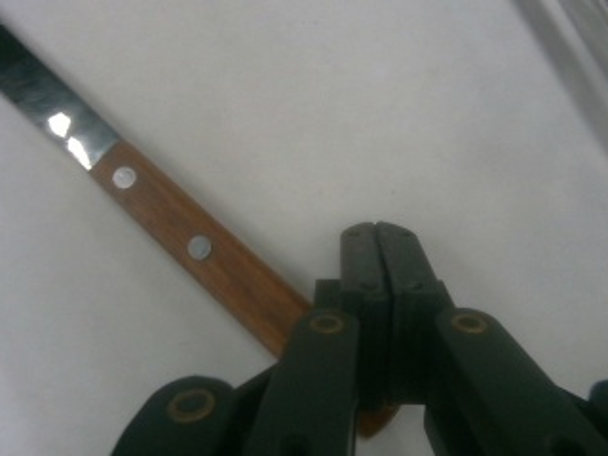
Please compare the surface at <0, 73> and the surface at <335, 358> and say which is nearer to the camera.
The surface at <335, 358>

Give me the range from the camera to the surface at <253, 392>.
62 millimeters

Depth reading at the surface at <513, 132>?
112 millimeters

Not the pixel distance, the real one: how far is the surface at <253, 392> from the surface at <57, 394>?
83 millimeters

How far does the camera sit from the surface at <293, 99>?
120 millimeters

